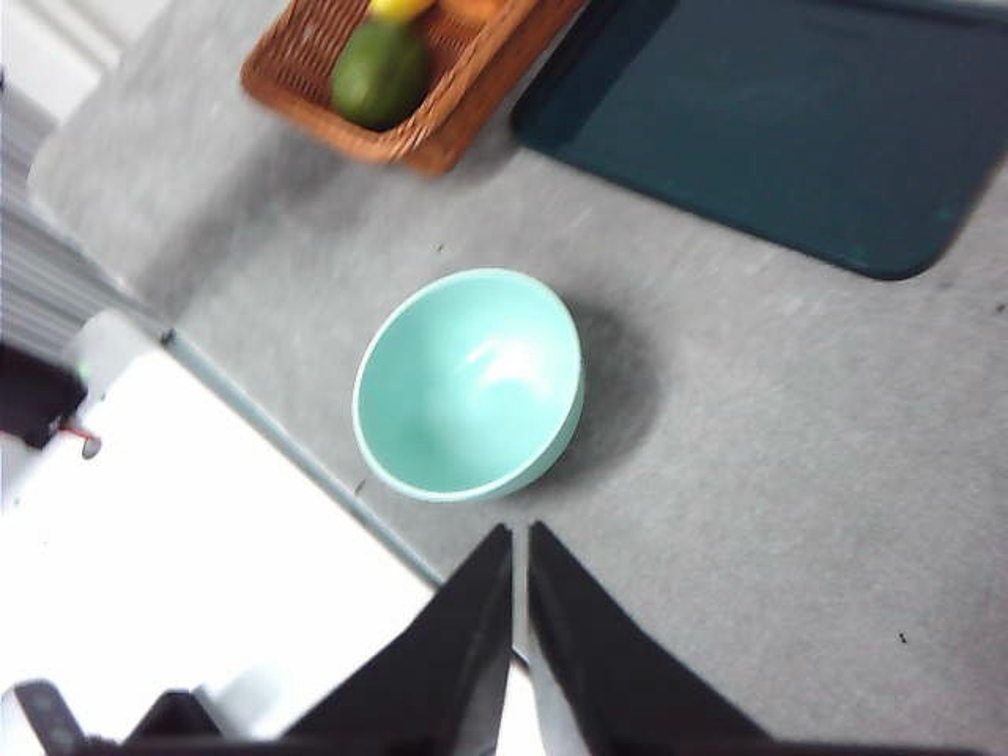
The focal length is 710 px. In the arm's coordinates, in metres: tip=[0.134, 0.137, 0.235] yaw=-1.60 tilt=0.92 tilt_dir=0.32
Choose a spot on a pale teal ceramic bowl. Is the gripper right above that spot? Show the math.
Pale teal ceramic bowl: at (468, 383)
Where the gripper would land: (724, 666)
Gap right in the picture: about -0.119 m
Gap up in the picture: about 0.149 m
Picture right, in the arm's axes = (cos(yaw), sin(yaw)) = (cos(-1.60), sin(-1.60)) = (-0.029, -1.000)
Picture up, in the arm's axes = (-sin(yaw), cos(yaw)) = (1.000, -0.029)
Move = gap right * picture right + gap up * picture up = -0.119 * (-0.029, -1.000) + 0.149 * (1.000, -0.029) = (0.152, 0.115) m
New position = tip + move = (0.134, 0.137) + (0.152, 0.115) = (0.286, 0.252) m
Distance to move = sqrt(0.152^2 + 0.115^2) = 0.191 m
Lined up (within 0.02 m)? 0.191 >= 0.02, so no
